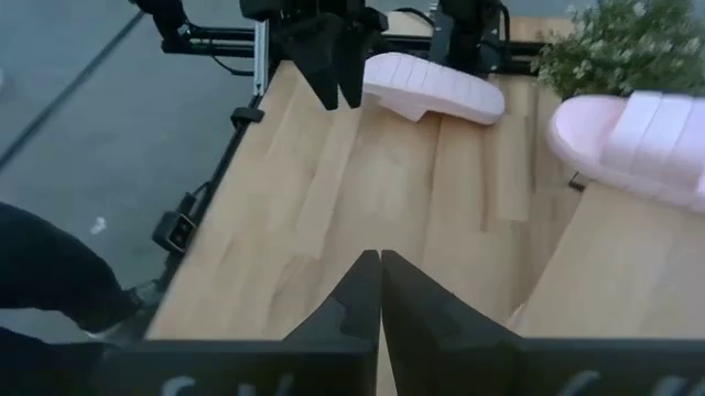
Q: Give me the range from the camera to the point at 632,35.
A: 39.5 cm
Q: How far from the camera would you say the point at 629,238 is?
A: 31.7 cm
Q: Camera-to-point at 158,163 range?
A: 181.4 cm
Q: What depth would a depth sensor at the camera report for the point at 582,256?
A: 31.3 cm
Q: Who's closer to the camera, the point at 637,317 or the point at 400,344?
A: the point at 400,344
